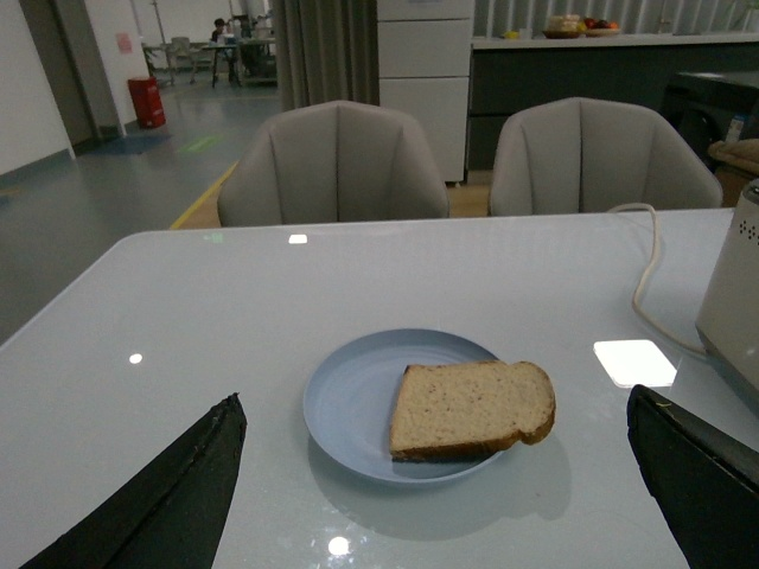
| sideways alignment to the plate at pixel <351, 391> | left 0.036 m |
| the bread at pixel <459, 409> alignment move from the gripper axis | right 0.060 m; down 0.220 m |
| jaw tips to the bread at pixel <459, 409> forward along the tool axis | 0.221 m |
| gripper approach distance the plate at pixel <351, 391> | 0.278 m |
